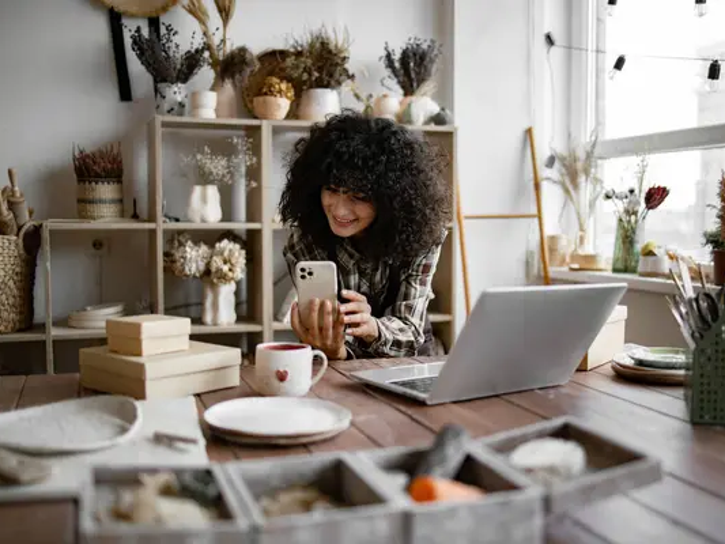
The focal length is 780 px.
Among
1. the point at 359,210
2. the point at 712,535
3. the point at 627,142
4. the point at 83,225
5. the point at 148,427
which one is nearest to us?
the point at 712,535

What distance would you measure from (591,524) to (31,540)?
0.57 meters

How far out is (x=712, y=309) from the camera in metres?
1.28

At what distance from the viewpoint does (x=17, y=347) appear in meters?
3.30

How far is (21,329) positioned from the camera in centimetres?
307

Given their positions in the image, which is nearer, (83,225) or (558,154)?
(83,225)

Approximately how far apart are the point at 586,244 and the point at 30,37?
8.86ft

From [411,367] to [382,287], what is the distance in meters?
0.78

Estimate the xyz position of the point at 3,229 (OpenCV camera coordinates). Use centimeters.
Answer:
(-136, -16, 298)

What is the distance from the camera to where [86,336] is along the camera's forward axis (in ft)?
9.97

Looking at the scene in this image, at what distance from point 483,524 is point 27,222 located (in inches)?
109

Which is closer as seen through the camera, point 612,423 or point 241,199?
point 612,423

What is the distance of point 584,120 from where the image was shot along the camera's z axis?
391cm

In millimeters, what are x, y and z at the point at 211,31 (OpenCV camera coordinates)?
(-669, -1064, 3471)

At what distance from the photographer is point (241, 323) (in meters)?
3.28

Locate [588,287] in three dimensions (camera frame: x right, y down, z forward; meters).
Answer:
(0.38, 0.03, 1.31)

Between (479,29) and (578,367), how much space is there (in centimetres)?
255

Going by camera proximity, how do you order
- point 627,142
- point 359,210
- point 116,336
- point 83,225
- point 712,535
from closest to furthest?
point 712,535
point 116,336
point 359,210
point 83,225
point 627,142

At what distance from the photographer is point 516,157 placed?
388cm

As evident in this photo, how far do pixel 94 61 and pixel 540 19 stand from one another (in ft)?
7.00

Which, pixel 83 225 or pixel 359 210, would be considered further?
pixel 83 225

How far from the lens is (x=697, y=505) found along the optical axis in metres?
0.87

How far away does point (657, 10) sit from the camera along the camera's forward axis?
3482mm
